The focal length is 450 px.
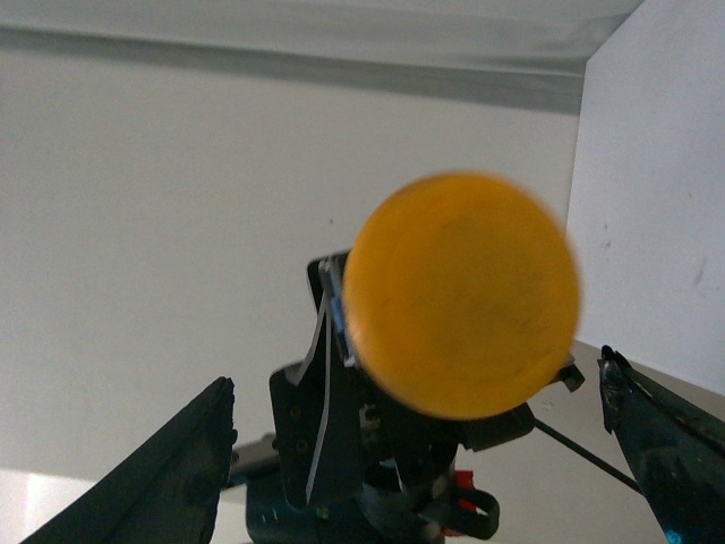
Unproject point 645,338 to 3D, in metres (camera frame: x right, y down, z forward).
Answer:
(0.326, 0.070, 0.518)

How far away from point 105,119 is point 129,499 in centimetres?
92.4

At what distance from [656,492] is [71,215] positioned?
964mm

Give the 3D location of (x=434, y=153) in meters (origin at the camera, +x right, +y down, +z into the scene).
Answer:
(0.125, -0.219, 0.796)

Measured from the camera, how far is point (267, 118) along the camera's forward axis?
0.802 m

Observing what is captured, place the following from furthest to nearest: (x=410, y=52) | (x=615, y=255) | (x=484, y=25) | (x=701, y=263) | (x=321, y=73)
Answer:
1. (x=321, y=73)
2. (x=410, y=52)
3. (x=484, y=25)
4. (x=615, y=255)
5. (x=701, y=263)

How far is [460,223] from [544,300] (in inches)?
0.79

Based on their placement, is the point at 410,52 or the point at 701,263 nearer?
the point at 701,263

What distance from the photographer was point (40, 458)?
0.851 m

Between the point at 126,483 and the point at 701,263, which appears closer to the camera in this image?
the point at 126,483

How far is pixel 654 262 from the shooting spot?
516 mm

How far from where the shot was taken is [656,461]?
8.3cm

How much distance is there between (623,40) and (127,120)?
82.4cm

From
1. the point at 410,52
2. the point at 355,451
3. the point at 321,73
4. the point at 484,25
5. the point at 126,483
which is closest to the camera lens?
the point at 126,483

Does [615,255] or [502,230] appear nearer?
[502,230]

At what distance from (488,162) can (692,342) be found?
17.97 inches

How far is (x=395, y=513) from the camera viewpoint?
0.205m

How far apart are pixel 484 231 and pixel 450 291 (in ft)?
0.037

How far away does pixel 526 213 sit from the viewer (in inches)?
2.99

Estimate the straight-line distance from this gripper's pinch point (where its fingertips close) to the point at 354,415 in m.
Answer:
0.061

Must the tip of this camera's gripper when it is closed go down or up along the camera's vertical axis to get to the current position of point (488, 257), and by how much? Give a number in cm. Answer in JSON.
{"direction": "up", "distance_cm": 2.6}

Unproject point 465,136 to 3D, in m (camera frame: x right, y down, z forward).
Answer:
(0.179, -0.249, 0.793)

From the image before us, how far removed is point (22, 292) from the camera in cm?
83.8

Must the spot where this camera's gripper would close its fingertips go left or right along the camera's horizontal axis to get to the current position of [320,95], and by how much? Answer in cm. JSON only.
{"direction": "left", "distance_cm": 8.5}

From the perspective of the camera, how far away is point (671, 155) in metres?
0.506

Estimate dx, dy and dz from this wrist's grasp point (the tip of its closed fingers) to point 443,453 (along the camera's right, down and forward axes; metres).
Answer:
(0.027, 0.054, 0.095)

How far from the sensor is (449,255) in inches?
2.92
